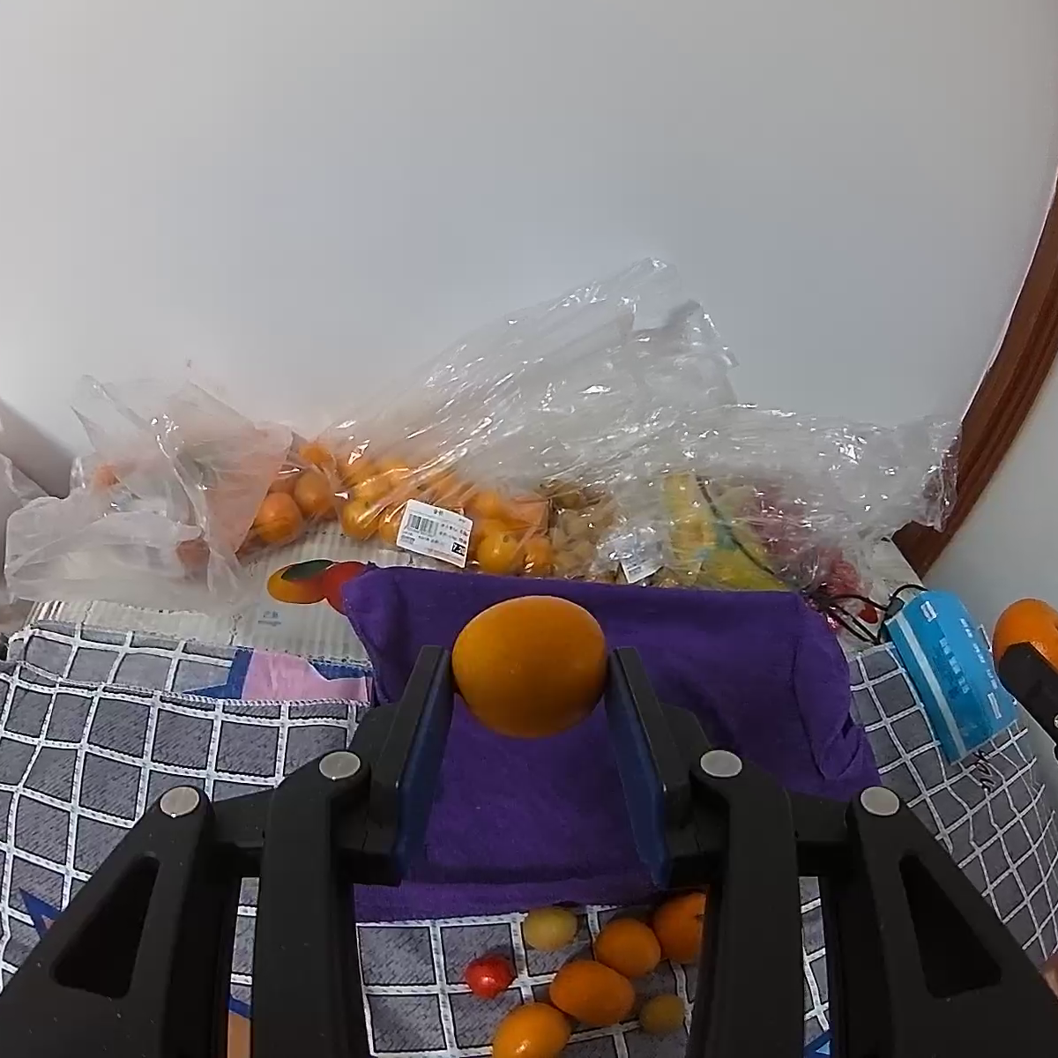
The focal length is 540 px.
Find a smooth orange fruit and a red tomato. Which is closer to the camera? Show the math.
Smooth orange fruit: at (529, 661), depth ≈ 10.6 cm
Red tomato: at (490, 976), depth ≈ 18.8 cm
Comparison: 10.6 < 18.8
Closer: smooth orange fruit
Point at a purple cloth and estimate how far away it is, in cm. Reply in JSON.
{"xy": [529, 824], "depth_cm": 26.9}
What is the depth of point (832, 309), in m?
0.42
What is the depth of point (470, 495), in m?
0.41
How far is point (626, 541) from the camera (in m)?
0.41
